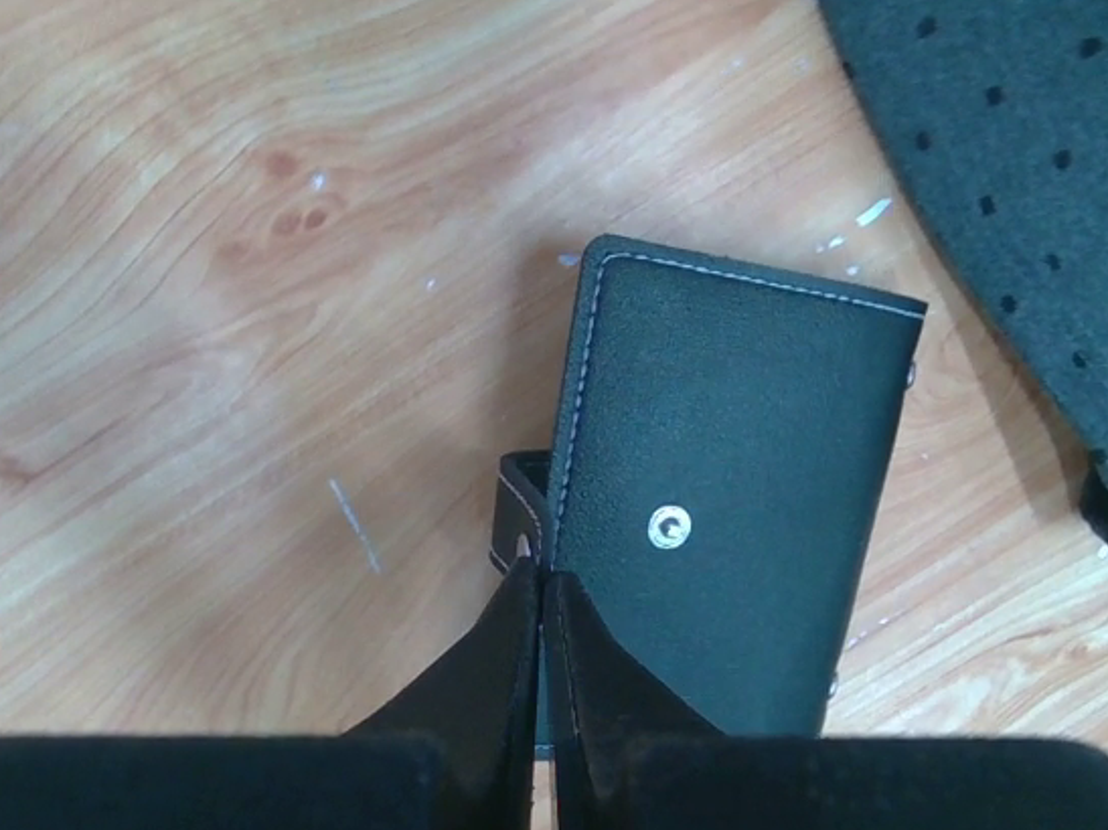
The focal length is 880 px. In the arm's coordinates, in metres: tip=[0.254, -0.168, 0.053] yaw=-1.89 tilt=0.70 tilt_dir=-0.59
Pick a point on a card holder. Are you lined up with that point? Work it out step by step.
Card holder: at (695, 499)
Going straight down, the gripper lands at: (526, 543)
Gap right in the image ≈ 0.033 m
Gap up in the image ≈ 0.008 m
Image right, in the arm's axes = (cos(yaw), sin(yaw)) = (cos(-1.89), sin(-1.89)) = (-0.314, -0.949)
Image up, in the arm's axes = (-sin(yaw), cos(yaw)) = (0.949, -0.314)
Move = gap right · image right + gap up · image up = 0.033 · (-0.314, -0.949) + 0.008 · (0.949, -0.314) = (-0.003, -0.034) m
Target = tip + move = (0.254, -0.168) + (-0.003, -0.034) = (0.251, -0.202) m
Distance to move = √((-0.003)² + (-0.034)²) = 0.034 m
Lined up (within 0.02 m)? 0.034 ≥ 0.02, so no
